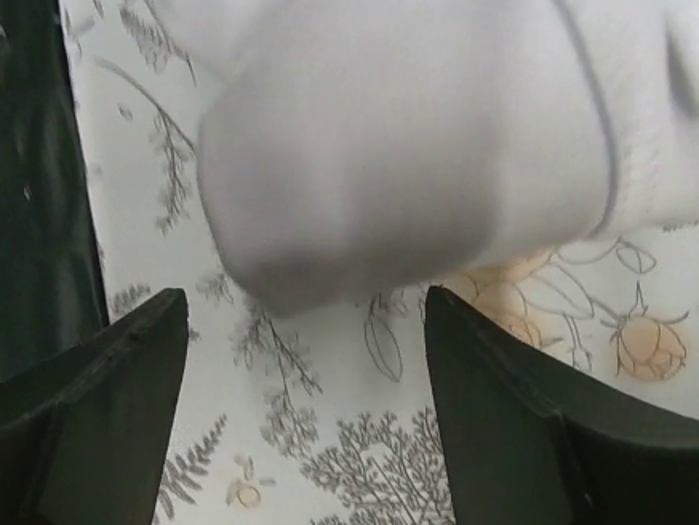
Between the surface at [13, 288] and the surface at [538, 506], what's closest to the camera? The surface at [538, 506] is closest.
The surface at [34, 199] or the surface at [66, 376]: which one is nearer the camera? The surface at [66, 376], by the look of it.
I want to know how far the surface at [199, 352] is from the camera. Roughly 0.191 m.
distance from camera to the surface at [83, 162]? Around 0.181 m.
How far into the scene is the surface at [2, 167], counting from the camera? Approximately 0.185 m.
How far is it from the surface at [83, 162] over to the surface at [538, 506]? Just about 0.155 m.
